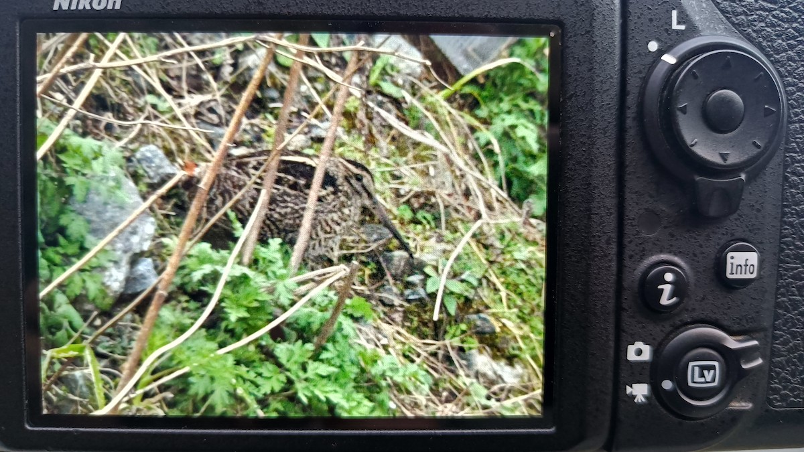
estimated width of the multi-selector dial at (714, 118): 0.018 m
